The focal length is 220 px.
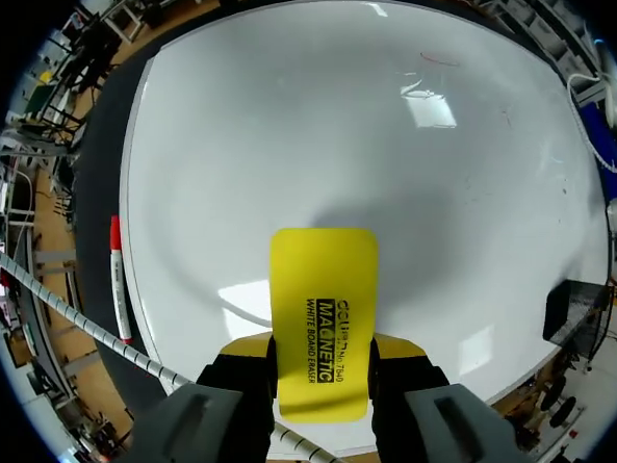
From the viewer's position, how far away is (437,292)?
0.493ft

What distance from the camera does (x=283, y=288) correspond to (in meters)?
0.088

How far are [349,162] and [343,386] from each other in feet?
0.485

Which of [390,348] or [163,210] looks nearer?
[390,348]

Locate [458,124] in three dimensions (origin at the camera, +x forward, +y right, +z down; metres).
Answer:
(0.156, 0.141, -0.106)

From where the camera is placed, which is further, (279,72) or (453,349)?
(279,72)

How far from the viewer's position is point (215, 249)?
0.539 ft

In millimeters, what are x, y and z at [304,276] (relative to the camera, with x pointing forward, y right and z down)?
(88, -2, 18)

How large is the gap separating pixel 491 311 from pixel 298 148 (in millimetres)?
231

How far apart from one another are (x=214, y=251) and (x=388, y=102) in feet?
0.639

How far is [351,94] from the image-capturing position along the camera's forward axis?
0.164 metres

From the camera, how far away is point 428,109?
15.9 centimetres

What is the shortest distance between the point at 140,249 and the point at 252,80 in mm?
196

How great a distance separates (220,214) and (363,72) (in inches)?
7.25

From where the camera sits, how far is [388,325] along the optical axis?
152 millimetres

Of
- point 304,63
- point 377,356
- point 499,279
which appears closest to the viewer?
point 377,356

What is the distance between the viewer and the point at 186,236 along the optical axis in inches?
6.57

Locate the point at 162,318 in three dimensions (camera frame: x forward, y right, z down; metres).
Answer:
(0.165, -0.142, 0.081)

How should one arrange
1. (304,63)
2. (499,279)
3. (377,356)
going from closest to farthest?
(377,356) < (499,279) < (304,63)

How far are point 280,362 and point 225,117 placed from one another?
19.5 centimetres

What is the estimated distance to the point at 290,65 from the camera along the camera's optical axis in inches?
6.71

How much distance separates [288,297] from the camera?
0.087 meters

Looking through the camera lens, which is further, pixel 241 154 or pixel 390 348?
pixel 241 154
